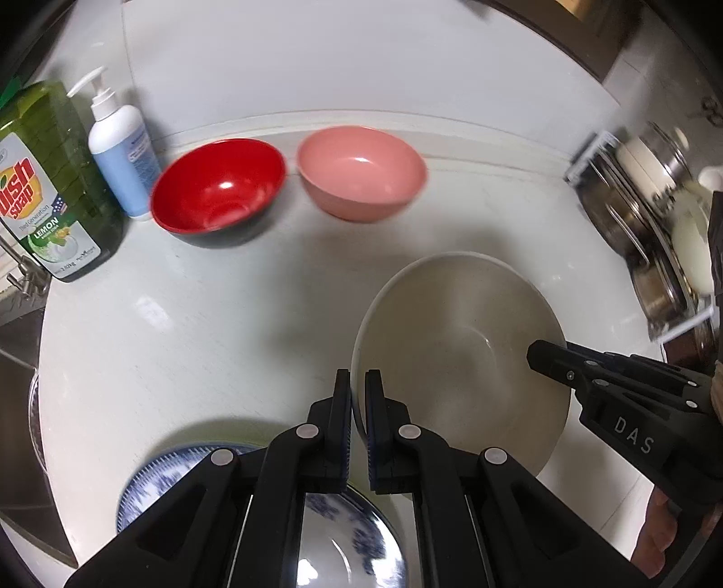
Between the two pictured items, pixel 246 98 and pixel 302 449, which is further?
pixel 246 98

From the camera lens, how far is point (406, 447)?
0.232 ft

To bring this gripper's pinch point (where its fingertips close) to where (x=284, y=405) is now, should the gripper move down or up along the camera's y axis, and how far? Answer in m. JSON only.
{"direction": "down", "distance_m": 0.035}

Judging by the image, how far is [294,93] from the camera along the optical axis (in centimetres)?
22.3

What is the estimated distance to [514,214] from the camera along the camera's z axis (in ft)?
1.052

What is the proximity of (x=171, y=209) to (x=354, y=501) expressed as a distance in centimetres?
26.6

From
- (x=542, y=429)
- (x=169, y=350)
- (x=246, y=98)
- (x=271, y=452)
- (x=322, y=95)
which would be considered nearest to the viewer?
(x=271, y=452)

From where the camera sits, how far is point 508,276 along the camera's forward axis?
13.5cm

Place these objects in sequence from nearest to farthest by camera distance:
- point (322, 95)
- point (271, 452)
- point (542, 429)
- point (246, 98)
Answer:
point (271, 452), point (542, 429), point (246, 98), point (322, 95)

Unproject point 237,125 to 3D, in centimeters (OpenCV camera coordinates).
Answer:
(-13.3, -19.9, 23.4)

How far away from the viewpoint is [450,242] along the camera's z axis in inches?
10.78

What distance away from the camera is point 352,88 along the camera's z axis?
9.20 inches

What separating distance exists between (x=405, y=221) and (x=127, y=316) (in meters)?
0.289

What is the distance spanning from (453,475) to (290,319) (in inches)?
6.96

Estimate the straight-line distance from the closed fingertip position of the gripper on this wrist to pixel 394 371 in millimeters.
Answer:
29

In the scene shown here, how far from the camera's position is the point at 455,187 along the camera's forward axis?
31.8cm

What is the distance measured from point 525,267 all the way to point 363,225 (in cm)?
19.5

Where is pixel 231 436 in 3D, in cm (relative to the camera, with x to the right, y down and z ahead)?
(-9.1, 9.3, 16.8)

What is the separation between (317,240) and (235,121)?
0.172 m

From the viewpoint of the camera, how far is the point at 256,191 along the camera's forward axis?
0.229 m

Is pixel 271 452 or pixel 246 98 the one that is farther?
pixel 246 98

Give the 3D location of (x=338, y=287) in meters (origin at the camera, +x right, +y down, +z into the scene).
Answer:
(-0.016, -0.016, 0.231)

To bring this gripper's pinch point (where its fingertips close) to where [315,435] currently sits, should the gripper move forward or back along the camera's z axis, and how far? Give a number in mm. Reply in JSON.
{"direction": "back", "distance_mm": 56}

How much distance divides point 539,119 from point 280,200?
421mm

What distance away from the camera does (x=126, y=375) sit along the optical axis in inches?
6.56

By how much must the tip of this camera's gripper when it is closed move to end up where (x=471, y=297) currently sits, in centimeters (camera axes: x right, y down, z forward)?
(6.5, -4.0, 1.8)

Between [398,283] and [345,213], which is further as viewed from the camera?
[345,213]
